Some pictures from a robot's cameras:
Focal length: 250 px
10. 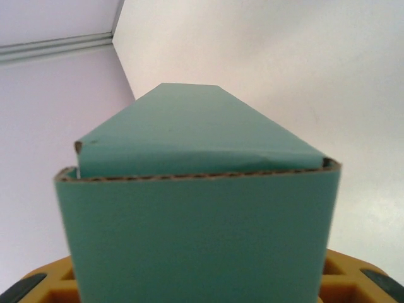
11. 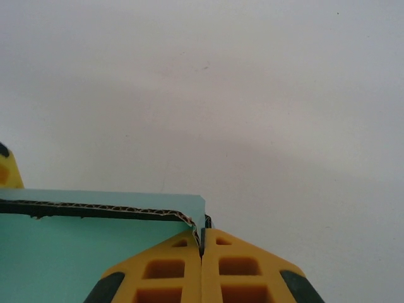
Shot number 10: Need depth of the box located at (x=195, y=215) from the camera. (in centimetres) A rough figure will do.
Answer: Approx. 5 cm.
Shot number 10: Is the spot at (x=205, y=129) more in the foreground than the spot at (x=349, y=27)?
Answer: Yes.
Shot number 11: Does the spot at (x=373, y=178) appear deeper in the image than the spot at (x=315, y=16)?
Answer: No.
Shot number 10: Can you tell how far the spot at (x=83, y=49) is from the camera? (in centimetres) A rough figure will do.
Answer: Approx. 76 cm.
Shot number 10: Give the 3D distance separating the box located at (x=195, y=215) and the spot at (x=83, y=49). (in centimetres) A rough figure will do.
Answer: Approx. 87 cm.
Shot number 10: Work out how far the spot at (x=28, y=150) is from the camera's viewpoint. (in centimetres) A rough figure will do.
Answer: Approx. 67 cm.
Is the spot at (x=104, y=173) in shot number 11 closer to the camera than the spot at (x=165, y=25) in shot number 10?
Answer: Yes.
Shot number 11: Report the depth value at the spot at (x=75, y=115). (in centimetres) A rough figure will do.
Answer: Approx. 27 cm.
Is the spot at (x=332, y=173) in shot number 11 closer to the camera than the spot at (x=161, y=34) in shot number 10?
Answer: Yes.
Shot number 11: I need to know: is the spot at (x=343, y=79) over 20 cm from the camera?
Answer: Yes.
